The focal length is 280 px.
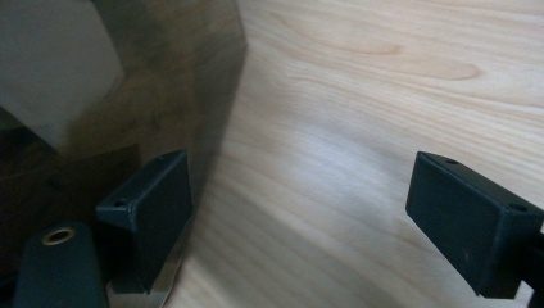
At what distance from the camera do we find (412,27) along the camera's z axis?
0.169 m

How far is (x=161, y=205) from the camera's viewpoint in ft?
0.253

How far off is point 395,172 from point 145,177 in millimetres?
104

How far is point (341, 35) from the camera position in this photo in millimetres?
179

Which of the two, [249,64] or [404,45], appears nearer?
[404,45]

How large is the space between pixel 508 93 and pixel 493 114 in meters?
0.015

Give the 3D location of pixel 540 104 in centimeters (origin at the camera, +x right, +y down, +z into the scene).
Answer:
(12.2, -2.2, 12.6)

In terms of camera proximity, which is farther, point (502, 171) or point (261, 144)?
point (261, 144)

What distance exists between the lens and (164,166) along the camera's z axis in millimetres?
85

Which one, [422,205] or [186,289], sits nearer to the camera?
[422,205]

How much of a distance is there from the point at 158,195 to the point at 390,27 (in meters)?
0.169

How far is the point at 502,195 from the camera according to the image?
6.6cm

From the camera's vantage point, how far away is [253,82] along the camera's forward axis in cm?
17.7

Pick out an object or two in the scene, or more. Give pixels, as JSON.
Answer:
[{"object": "wall", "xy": [159, 77]}]

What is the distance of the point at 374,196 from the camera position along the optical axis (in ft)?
0.404

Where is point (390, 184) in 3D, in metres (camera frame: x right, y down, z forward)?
(0.053, 0.014, 0.124)

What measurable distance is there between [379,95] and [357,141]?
0.102ft

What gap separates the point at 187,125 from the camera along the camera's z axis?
0.171 meters
